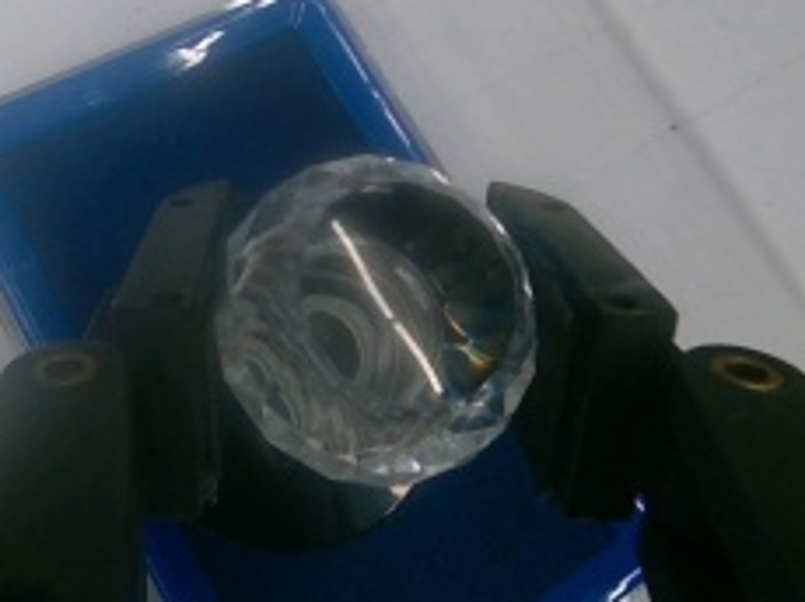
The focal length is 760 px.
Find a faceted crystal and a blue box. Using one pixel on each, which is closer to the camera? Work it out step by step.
Faceted crystal: pixel (372, 316), depth ≈ 8.6 cm
Blue box: pixel (82, 183), depth ≈ 13.8 cm
Depths: 8.6 < 13.8
Closer: faceted crystal
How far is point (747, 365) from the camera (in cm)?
7.2
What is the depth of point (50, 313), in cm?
13.1
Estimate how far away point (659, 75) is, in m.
0.191
